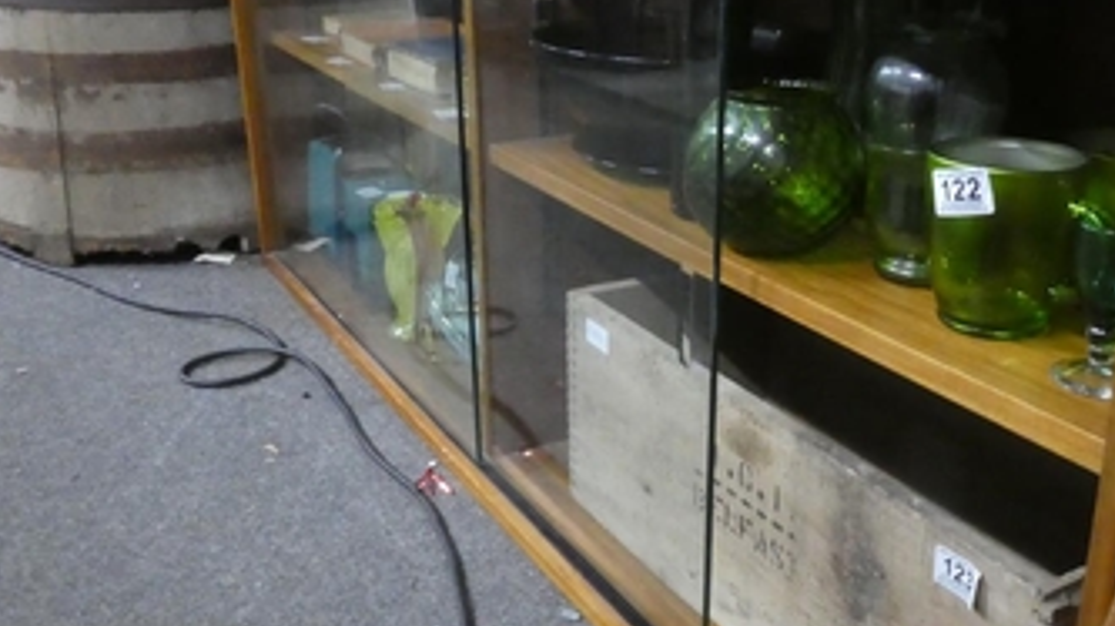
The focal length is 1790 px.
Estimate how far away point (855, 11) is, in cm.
140.7
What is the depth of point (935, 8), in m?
1.34
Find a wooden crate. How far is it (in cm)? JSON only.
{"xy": [825, 570], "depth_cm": 127.9}
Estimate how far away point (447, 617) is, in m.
1.52
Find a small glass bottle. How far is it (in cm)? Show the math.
Position in the image: (919, 118)
Edges: (882, 272), (959, 15)
Size in pixels = √((959 - 882)² + (272 - 15)²) = 268 px
True size ≈ 19.3 cm
Depth = focal length × true size / size in pixels = 1790 × 19.3 / 268 = 128.9 cm
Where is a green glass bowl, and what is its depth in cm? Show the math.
Position in the image: (775, 169)
Edges: (694, 215), (852, 122)
Size in pixels = √((852 - 694)² + (215 - 122)²) = 183 px
True size ≈ 13.4 cm
Depth = focal length × true size / size in pixels = 1790 × 13.4 / 183 = 131.1 cm
